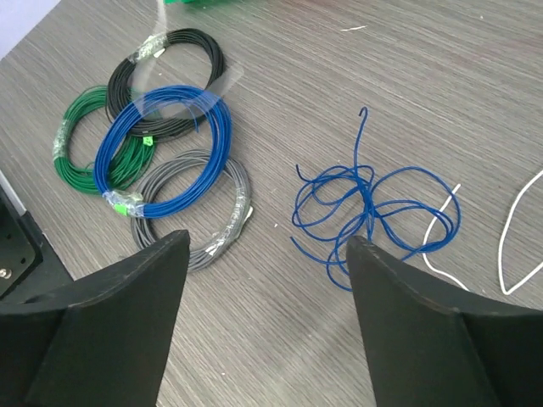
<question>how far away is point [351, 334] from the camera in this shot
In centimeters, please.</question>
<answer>24.1 centimeters</answer>
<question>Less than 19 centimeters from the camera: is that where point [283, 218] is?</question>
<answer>No</answer>
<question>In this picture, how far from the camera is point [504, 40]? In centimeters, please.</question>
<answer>28.2 centimeters</answer>
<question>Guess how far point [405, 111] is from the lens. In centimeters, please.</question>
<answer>28.6 centimeters</answer>
